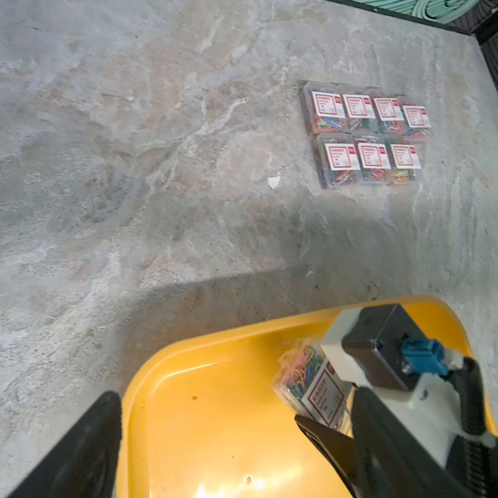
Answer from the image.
<question>The shallow yellow-orange plastic tray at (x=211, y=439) — how much sideways and how much up or down to line up? Reply in plain English.</question>
<answer>For a straight-on approach to the shallow yellow-orange plastic tray, shift the end effector 2.2 cm left and 20.6 cm down.</answer>
<question>Ignoring left-right and up-down, how far ahead of the fingers along the approach axis is the shallow yellow-orange plastic tray? Reply in plain English.</question>
<answer>The approach-axis offset between the TCP and the shallow yellow-orange plastic tray is 10.9 cm.</answer>
